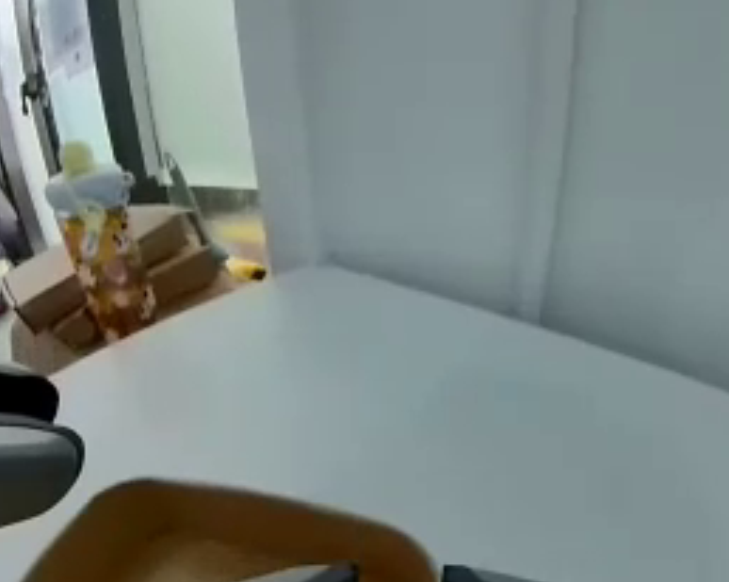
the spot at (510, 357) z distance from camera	33.7cm
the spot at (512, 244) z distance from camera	39.9cm
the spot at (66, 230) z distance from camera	39.2cm
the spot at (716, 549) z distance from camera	15.6cm
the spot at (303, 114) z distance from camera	47.5cm
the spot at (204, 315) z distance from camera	44.7cm
